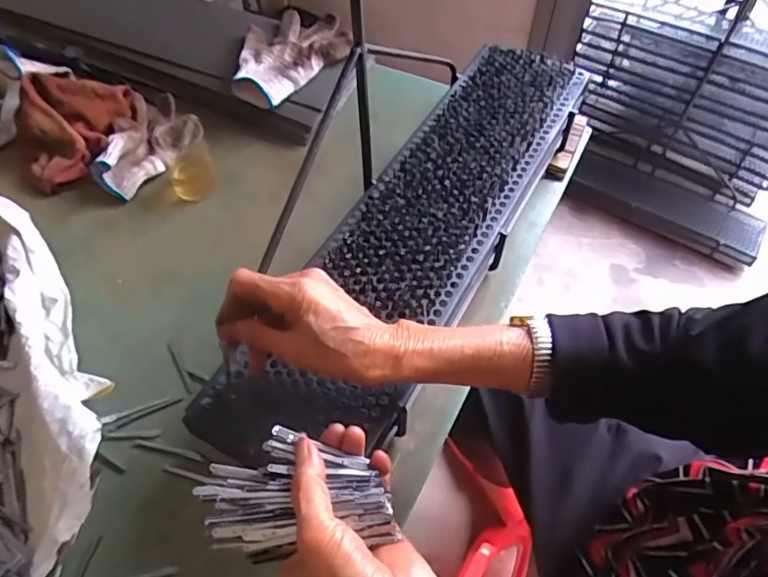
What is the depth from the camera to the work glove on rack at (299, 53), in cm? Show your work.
Opposite edges: (232, 92), (337, 17)
Physical size parallel to the image plane ≈ 17.9 cm
Apparent size = √((337 - 232)² + (92 - 17)²) = 129 px
Focal length ≈ 540 px
Depth = focal length × physical size / apparent size = 540 × 17.9 / 129 = 74.9 cm
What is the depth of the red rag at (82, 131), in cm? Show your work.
Opposite edges: (47, 74), (47, 194)
Physical size parallel to the image plane ≈ 15.0 cm
Apparent size = 194 - 74 = 120 px
Depth = focal length × physical size / apparent size = 540 × 15.0 / 120 = 67.5 cm
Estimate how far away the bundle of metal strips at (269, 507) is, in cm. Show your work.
Opposite edges: (192, 493), (390, 493)
Physical size parallel to the image plane ≈ 12.3 cm
Apparent size = 390 - 192 = 198 px
Depth = focal length × physical size / apparent size = 540 × 12.3 / 198 = 33.5 cm
